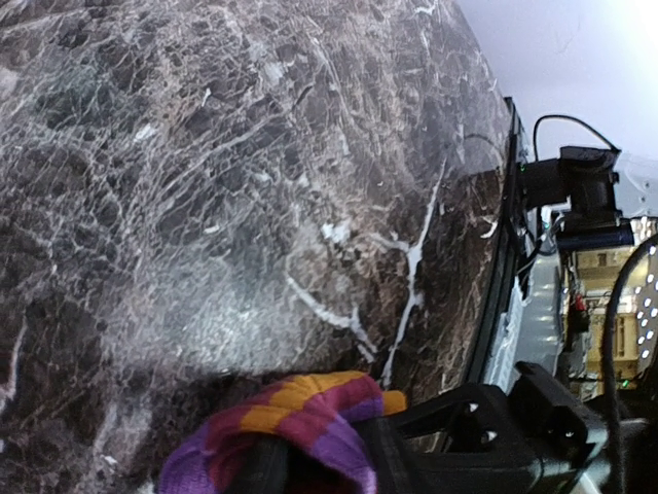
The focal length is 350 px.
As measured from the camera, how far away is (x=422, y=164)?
231 mm

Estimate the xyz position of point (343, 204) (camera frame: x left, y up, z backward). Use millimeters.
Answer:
(-11, 21, -168)

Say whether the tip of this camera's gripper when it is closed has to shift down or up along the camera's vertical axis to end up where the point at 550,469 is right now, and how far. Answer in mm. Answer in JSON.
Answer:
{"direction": "down", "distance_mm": 27}

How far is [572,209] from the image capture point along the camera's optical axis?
1.226 ft

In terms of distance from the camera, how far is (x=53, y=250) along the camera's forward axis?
8.0 cm

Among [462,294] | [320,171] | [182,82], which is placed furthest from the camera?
[462,294]

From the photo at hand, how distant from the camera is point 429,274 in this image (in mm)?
222

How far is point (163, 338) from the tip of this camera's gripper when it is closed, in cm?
5.9

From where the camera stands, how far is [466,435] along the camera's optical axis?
12.6 centimetres

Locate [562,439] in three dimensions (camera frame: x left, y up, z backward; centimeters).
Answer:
(-9.7, -7.6, -10.3)

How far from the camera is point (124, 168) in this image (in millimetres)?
97

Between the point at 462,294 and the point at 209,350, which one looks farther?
the point at 462,294

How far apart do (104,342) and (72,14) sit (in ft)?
0.359

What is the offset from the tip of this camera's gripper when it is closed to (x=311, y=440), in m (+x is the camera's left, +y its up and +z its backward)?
(0.005, 0.006, 0.014)

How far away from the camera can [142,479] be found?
0.087 metres

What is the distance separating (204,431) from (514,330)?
0.372m

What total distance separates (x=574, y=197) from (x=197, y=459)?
0.463 meters

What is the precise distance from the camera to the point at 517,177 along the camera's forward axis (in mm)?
398

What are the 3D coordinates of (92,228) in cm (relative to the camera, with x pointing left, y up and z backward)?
(6.7, 0.6, -8.9)

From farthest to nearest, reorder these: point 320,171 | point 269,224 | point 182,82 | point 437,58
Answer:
point 437,58 > point 320,171 > point 269,224 > point 182,82

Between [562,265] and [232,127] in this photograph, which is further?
[562,265]

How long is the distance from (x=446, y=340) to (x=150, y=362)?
20.0cm

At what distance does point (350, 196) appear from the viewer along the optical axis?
6.78 inches

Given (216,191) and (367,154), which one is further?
(367,154)

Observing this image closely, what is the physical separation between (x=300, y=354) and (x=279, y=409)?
49 millimetres

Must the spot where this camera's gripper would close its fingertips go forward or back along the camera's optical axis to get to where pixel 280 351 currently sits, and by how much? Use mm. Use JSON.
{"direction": "forward", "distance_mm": 41}

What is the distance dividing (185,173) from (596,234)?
819 mm
